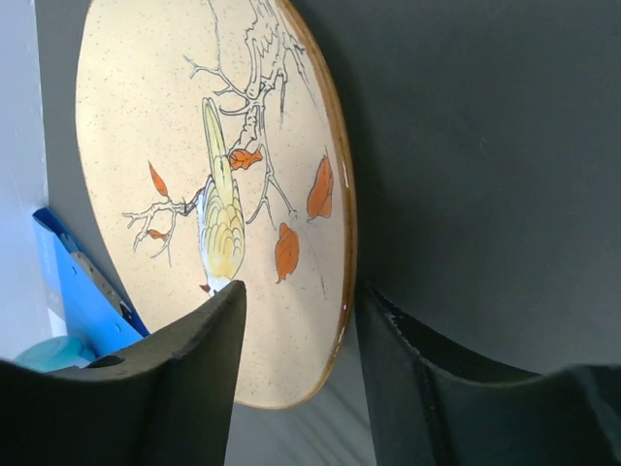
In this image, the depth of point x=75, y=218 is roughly 35 cm.
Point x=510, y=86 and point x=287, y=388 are 14 cm apart.
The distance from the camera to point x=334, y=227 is 13 cm.
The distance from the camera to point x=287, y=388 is 16 cm.
